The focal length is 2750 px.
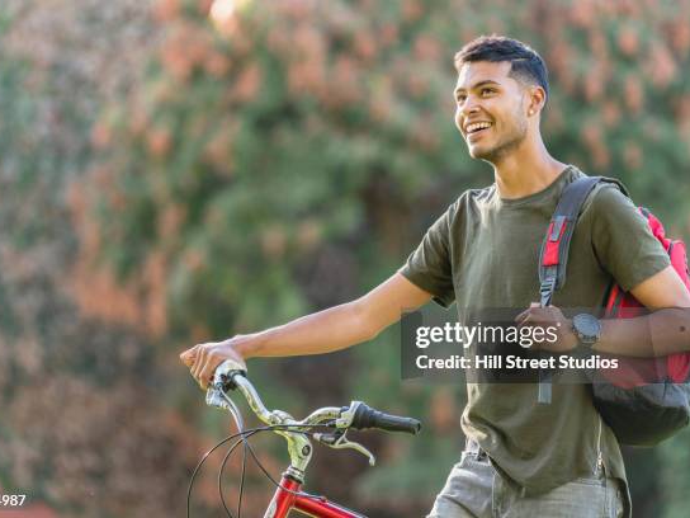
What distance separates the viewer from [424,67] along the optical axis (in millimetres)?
18315

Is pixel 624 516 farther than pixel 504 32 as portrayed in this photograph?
No

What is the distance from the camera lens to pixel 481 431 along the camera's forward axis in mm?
6748

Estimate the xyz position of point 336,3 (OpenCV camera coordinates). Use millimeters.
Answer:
(-55, -1709, 18391)

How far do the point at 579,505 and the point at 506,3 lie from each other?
13121 mm

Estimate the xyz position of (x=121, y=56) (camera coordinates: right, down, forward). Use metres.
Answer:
(-1.69, -1.53, 20.82)

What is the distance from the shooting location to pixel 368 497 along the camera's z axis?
1919cm

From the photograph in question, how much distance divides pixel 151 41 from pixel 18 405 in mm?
3410

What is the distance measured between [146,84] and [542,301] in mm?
13090

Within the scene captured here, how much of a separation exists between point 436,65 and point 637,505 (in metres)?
3.78

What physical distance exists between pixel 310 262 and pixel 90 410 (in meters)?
2.64

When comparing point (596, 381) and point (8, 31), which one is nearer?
point (596, 381)

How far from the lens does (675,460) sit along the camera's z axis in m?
16.6

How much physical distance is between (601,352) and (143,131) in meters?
12.9

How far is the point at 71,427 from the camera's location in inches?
872

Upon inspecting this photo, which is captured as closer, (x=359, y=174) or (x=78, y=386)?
(x=359, y=174)

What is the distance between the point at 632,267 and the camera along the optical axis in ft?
20.5

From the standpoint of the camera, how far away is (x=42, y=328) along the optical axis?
72.4 feet

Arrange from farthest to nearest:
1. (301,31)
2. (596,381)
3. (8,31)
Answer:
(8,31) → (301,31) → (596,381)

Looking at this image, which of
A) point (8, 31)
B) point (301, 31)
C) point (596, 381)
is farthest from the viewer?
point (8, 31)

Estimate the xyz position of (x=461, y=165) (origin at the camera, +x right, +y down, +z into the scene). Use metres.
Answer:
(0.79, -0.63, 18.66)

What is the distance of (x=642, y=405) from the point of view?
20.5ft

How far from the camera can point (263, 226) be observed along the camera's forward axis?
18310 mm
